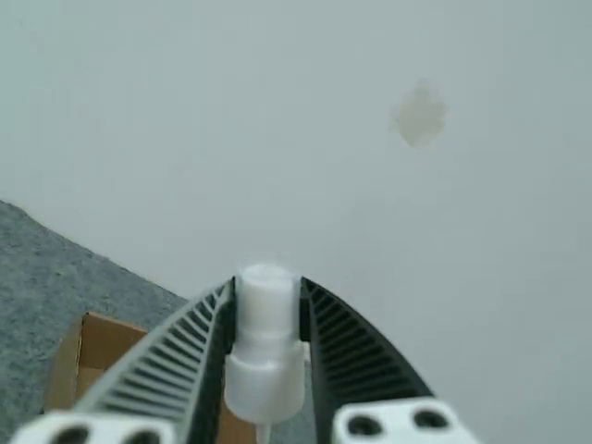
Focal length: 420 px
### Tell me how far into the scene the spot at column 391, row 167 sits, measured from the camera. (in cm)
54.1 cm.

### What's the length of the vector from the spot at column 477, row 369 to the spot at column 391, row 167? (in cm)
43.6 cm.

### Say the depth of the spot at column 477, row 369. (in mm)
745 mm.

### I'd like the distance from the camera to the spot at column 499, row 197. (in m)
0.578 m.

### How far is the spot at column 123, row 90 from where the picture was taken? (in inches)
18.0 in.

